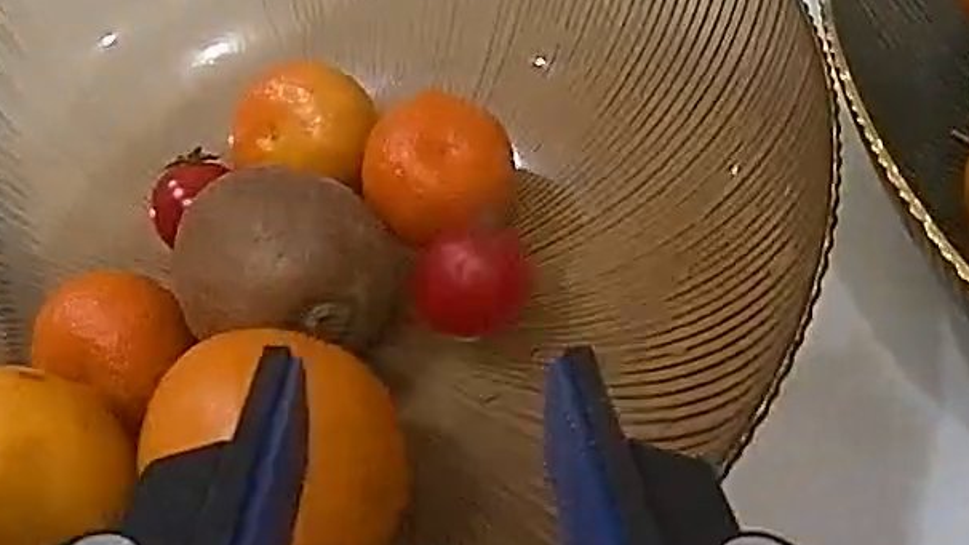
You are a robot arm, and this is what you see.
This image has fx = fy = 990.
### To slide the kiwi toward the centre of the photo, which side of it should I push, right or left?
Left

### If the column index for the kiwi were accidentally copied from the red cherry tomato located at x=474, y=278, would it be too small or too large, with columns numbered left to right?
Too large

